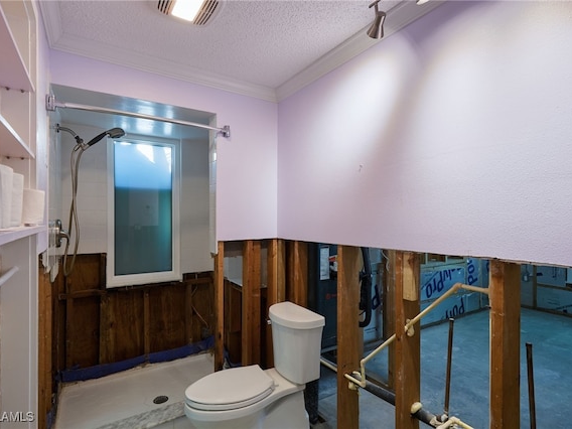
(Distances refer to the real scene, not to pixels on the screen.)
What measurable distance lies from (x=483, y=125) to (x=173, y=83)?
186 centimetres

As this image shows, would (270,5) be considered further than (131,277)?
No

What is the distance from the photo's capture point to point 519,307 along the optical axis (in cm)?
118

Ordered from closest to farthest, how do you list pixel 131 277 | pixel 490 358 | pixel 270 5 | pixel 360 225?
pixel 490 358, pixel 270 5, pixel 360 225, pixel 131 277

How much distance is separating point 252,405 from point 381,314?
2215mm

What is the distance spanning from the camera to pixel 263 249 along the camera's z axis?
254cm

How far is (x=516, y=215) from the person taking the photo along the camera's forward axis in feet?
3.58

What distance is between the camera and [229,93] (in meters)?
2.26

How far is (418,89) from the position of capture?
1406mm

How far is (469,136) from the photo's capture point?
4.01 ft

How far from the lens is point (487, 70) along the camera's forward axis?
1.17 meters

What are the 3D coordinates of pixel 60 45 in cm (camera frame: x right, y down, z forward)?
(-126, -95, 170)

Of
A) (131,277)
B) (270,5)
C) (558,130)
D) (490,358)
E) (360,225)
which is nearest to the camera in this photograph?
(558,130)

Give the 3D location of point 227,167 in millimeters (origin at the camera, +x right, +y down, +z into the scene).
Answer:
(-437, -348, 2244)

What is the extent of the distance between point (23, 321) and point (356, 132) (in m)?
1.73

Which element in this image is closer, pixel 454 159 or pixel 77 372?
pixel 454 159

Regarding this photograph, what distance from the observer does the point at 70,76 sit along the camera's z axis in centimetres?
175

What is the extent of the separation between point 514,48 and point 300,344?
1.82m

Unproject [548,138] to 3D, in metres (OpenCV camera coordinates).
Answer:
(0.88, -0.26, 1.01)

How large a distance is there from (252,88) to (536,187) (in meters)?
1.91

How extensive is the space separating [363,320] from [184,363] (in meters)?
1.76

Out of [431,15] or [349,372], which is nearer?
[431,15]

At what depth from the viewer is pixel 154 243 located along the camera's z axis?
3030mm
